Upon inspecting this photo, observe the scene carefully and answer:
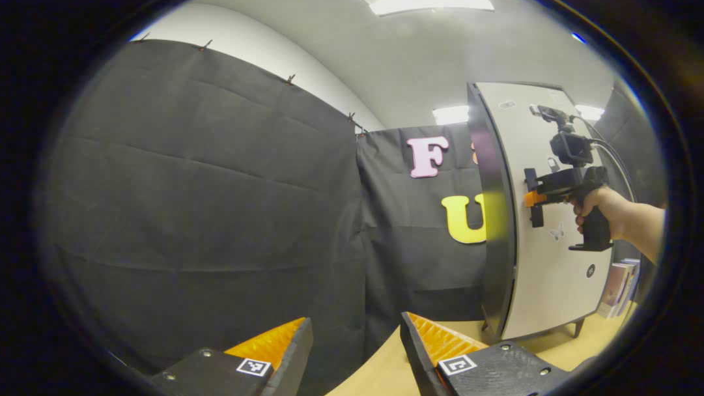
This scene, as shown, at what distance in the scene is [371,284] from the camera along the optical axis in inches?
44.66

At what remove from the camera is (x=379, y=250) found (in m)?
1.173

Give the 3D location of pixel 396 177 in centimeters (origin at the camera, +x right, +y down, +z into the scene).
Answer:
(28.1, -14.9, 129.3)

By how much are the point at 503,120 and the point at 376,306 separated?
1.210 metres

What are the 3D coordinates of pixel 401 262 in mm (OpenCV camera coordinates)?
(278, 408, 1085)

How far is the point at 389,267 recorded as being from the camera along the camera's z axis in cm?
110.9

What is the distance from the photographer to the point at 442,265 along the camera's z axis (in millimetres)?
985

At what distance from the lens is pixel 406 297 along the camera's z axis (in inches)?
39.82

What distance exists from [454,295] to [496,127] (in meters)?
0.947

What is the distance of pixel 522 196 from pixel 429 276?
2.541ft

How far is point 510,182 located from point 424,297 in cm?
86.6

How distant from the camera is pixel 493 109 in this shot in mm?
457

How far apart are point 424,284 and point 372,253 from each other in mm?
379

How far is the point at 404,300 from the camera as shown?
101.3cm

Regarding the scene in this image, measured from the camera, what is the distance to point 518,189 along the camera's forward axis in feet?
1.316

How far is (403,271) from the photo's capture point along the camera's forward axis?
106.4 centimetres

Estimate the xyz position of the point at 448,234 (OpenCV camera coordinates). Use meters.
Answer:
(0.522, 0.221, 1.023)
